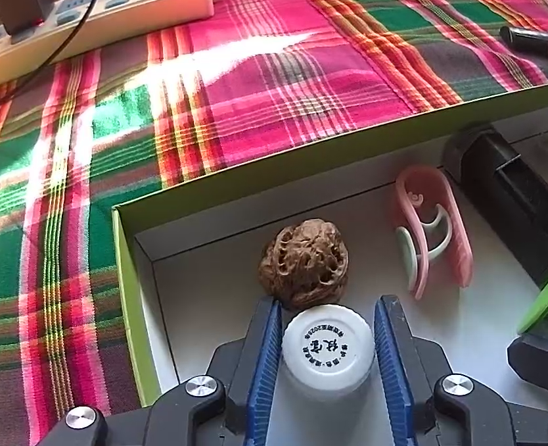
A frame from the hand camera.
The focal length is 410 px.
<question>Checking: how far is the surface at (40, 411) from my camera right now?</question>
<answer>approx. 0.122m</answer>
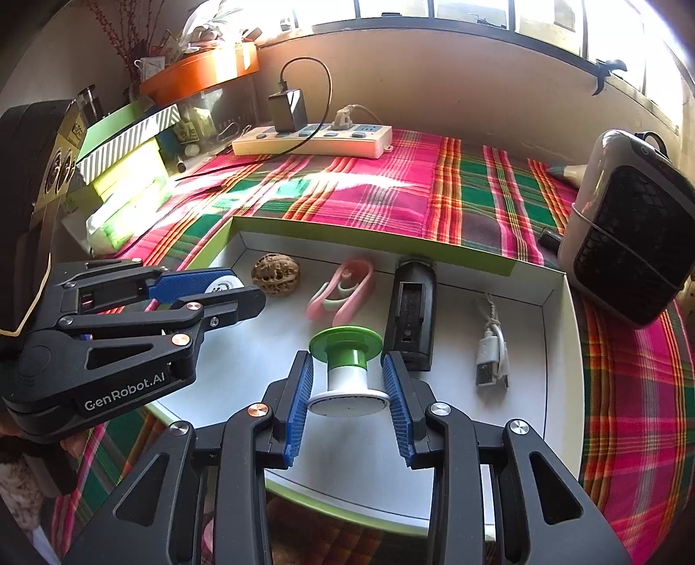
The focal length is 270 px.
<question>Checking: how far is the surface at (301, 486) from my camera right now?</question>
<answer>approx. 0.105m</answer>
